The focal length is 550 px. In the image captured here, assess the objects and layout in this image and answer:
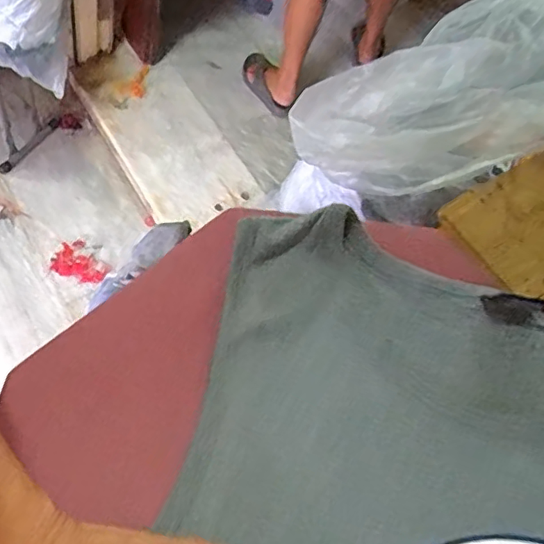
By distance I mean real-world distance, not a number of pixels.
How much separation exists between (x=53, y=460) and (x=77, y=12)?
1.43 m

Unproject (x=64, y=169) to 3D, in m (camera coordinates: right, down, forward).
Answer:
(-0.569, -0.282, 1.465)

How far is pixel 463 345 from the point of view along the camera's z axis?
435mm

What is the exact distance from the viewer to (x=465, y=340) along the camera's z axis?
437 millimetres

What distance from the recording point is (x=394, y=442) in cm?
39.2

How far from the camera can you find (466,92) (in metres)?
1.07

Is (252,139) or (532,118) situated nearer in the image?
(532,118)

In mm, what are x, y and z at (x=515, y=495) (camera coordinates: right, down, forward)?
(156, 145, 377)

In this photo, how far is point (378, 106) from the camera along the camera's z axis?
1033 mm

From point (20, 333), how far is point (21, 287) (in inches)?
4.53

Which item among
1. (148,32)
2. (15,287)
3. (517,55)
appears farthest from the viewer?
(148,32)

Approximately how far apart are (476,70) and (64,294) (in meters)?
0.98

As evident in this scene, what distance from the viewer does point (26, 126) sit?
4.675 ft

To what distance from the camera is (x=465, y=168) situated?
3.586 feet

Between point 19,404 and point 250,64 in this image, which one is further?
point 250,64

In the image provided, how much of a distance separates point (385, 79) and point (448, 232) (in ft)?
0.96

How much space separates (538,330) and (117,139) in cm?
126.5

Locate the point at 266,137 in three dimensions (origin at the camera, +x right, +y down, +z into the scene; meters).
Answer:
(-0.020, -0.380, 1.593)

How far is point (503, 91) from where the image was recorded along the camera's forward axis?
3.772 ft

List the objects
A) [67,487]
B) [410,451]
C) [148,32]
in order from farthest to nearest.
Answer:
[148,32]
[410,451]
[67,487]

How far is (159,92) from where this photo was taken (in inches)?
61.74

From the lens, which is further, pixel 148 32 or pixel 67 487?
pixel 148 32

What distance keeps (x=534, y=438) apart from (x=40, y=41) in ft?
3.62
